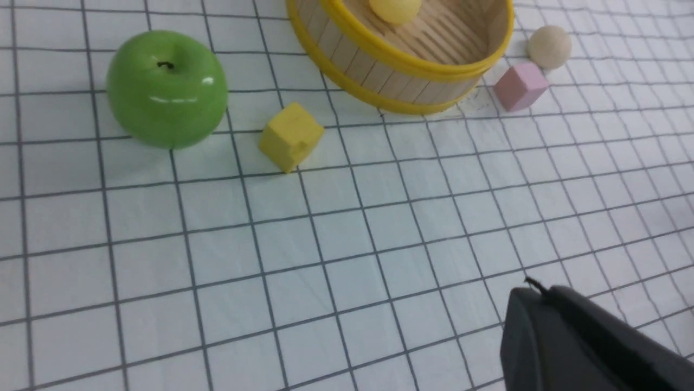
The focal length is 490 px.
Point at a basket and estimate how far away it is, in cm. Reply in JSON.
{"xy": [401, 68], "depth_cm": 42.2}
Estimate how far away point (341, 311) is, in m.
0.376
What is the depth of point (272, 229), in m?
0.382
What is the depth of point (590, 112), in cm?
62.6
